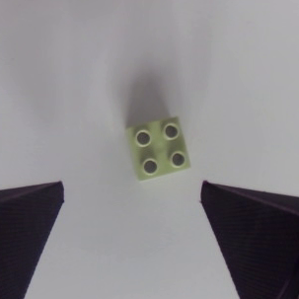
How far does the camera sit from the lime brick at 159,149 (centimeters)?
From the lens, the lime brick at 159,149 is about 12.7 centimeters away.
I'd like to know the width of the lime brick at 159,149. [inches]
In reality, the lime brick at 159,149 is 1.3 inches wide.
